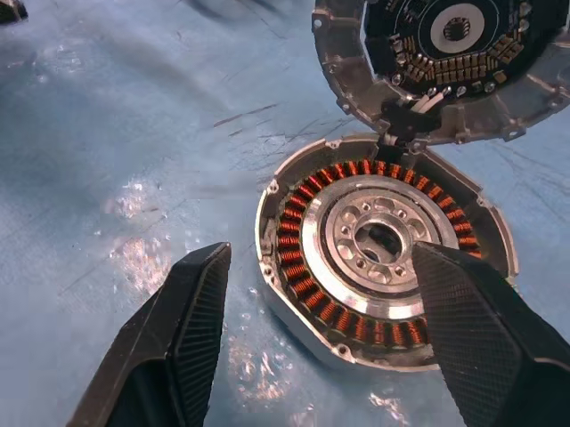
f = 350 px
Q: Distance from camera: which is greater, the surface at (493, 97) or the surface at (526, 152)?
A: the surface at (526, 152)
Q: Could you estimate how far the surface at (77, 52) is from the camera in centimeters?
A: 21.5 cm
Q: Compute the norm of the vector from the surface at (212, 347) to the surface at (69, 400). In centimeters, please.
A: 8.2 cm
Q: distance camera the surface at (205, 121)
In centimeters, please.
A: 20.0 cm
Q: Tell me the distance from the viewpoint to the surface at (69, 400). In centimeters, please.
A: 12.5 cm
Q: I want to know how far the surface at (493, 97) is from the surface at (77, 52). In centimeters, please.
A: 22.8 cm
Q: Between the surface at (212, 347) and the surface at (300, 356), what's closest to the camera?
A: the surface at (212, 347)
